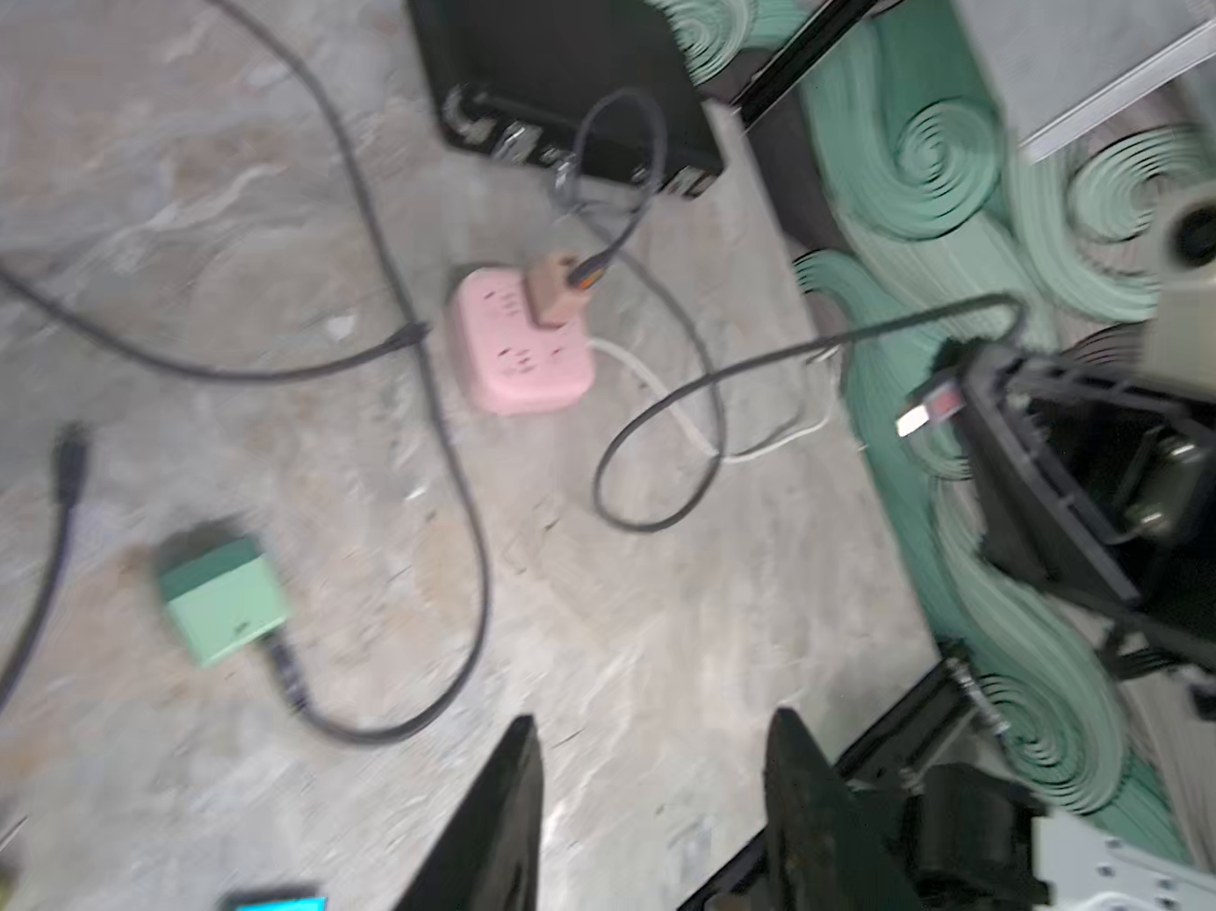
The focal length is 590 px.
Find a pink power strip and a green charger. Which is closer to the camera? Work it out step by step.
Pink power strip: pixel (528, 368), depth ≈ 42.0 cm
Green charger: pixel (223, 594), depth ≈ 27.6 cm
Compare the depths: 27.6 < 42.0
Closer: green charger
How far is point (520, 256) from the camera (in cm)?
49.2
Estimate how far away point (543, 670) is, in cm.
38.3
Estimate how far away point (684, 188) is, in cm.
63.2
